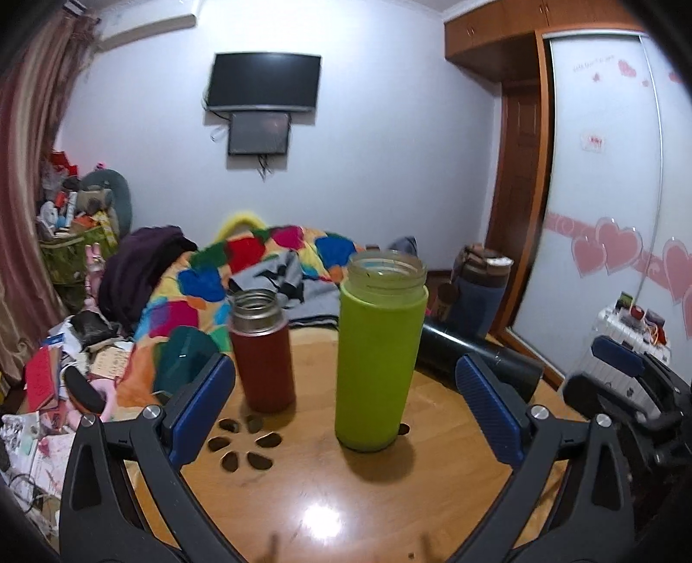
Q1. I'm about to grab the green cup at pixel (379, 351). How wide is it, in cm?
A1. 5.9 centimeters

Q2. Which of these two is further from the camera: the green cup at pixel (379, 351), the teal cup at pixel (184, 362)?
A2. the teal cup

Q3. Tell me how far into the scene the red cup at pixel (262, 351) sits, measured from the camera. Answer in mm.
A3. 223 millimeters

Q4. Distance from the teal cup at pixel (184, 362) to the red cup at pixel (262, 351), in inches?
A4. 3.9 inches

